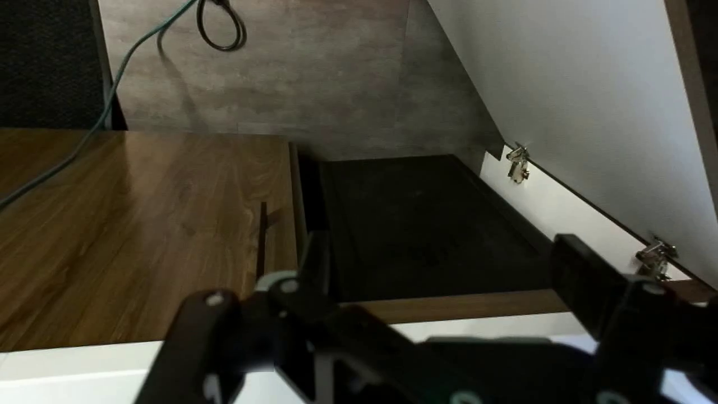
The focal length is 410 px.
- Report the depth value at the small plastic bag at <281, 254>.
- There isn't a small plastic bag in this view.
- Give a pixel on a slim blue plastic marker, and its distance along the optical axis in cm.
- I don't see any slim blue plastic marker in this image.
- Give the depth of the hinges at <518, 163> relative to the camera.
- 107.4 cm or so.
